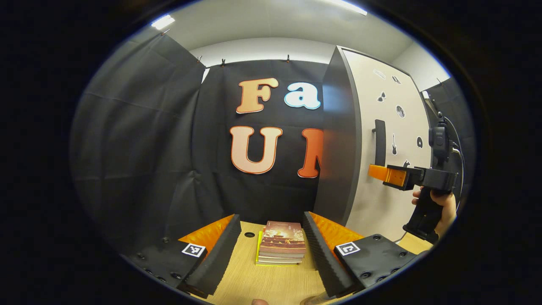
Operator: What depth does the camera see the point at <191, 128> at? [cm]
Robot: 77.4
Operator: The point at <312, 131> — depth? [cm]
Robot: 74.2
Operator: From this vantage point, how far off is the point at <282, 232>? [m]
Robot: 0.504
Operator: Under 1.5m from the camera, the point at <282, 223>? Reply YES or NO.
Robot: YES.
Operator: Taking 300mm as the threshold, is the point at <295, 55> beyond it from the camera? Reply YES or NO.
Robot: YES.
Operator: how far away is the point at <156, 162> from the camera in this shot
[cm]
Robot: 53.3
